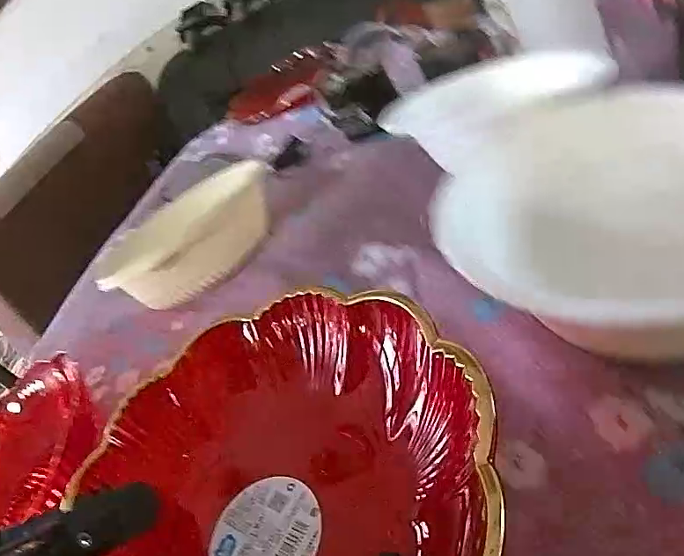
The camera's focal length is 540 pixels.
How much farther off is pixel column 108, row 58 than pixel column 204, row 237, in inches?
60.6 in
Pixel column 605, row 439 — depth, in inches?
6.3 in
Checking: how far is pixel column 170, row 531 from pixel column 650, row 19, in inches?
21.9 in
